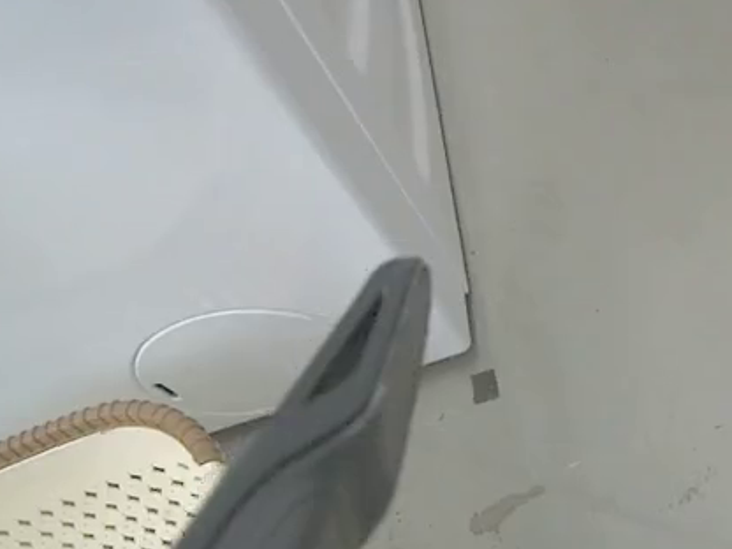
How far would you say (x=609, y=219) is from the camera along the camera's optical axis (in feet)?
1.855

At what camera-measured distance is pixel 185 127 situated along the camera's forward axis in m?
0.359

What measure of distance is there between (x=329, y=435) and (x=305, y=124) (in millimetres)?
291

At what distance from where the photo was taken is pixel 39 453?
0.456 meters

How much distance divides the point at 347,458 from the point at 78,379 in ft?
1.447

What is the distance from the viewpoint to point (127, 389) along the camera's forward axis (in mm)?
512

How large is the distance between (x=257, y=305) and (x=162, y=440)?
7.7cm

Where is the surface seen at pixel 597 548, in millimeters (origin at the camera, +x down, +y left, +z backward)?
(148, -123, -457)

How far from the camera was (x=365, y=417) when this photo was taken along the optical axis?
0.087 m

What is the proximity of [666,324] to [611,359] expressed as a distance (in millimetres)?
40

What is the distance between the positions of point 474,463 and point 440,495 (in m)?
0.026

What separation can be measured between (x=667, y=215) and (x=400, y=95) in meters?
0.193

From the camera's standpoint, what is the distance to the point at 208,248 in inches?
16.51

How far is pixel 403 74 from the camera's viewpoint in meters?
0.591

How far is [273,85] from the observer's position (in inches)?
13.59

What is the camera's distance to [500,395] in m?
0.532

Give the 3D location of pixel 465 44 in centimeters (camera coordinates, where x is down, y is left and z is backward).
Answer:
(-19.6, -8.2, -72.4)

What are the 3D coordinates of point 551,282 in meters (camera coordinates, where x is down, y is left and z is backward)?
(0.005, -0.121, -0.560)
